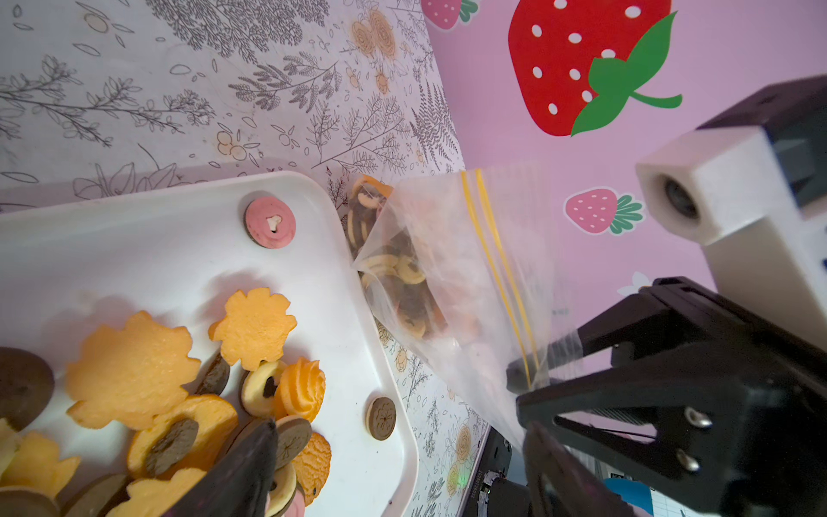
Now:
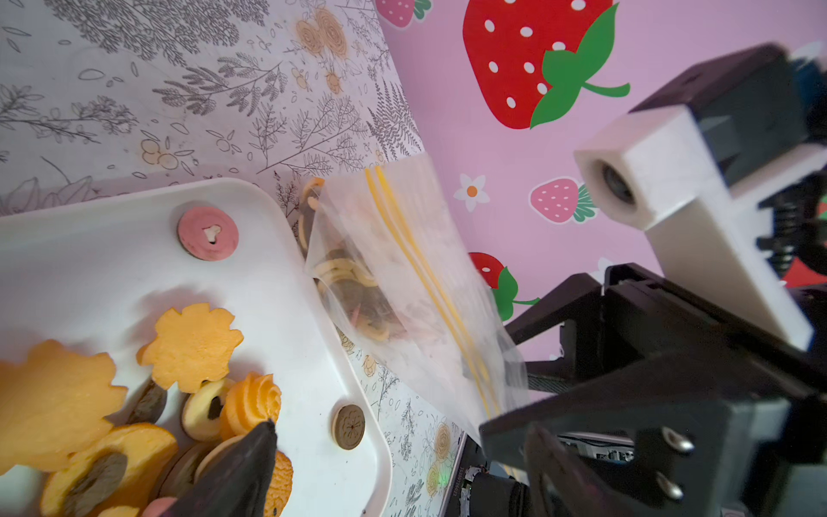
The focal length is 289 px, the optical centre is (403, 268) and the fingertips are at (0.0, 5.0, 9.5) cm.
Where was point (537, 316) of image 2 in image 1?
[596, 332]
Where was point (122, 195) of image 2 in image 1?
[201, 183]
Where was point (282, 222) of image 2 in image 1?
[333, 216]
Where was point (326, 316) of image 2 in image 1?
[367, 309]
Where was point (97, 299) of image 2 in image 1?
[178, 276]
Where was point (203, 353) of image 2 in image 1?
[262, 335]
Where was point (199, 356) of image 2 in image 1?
[259, 338]
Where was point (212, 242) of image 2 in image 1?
[273, 231]
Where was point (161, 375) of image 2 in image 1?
[227, 351]
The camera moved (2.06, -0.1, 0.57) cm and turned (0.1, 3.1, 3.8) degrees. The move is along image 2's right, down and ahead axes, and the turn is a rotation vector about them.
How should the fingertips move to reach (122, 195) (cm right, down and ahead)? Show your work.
Same point in image 1: (201, 183)
Lens distortion: small
With the camera's turn undone = (201, 183) rotated by (-0.1, -3.1, -3.8) degrees = (171, 195)
Disparity in x = 171 - 122 = 49 px
Pixels from centre = 171 - 403 = -232 px
Depth = (focal length · move right - pixels from centre · move ahead) / disparity = (289 · 2.06 - (-232) · 0.57) / 49 = (595.34 - (-132.24)) / 49 = 727.58 / 49 = 14.8 cm
Right of the camera ≈ -14.4 cm
Down from the camera ≈ -3.5 cm
Offset = (right, down, depth) - fingertips = (-14.4, -3.5, 14.8) - (0.0, 5.0, 9.5) = (-14.4, -8.5, 5.3) cm
Is that point where the fingertips would close? no
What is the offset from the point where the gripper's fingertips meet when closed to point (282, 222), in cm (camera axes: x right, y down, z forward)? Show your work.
Same point in image 1: (333, 216)
Lens distortion: small
With the camera's turn undone = (333, 216) rotated by (-0.1, -3.1, -3.8) degrees = (313, 221)
Disparity in x = 313 - 282 = 31 px
Pixels from centre = 313 - 403 = -90 px
Depth = (focal length · move right - pixels from centre · move ahead) / disparity = (289 · 2.06 - (-90) · 0.57) / 31 = (595.34 - (-51.3)) / 31 = 646.64 / 31 = 20.9 cm
Right of the camera ≈ -8.7 cm
Down from the camera ≈ -3.0 cm
Offset = (right, down, depth) - fingertips = (-8.7, -3.0, 20.9) - (0.0, 5.0, 9.5) = (-8.7, -8.0, 11.4) cm
Is that point where the fingertips would close? no
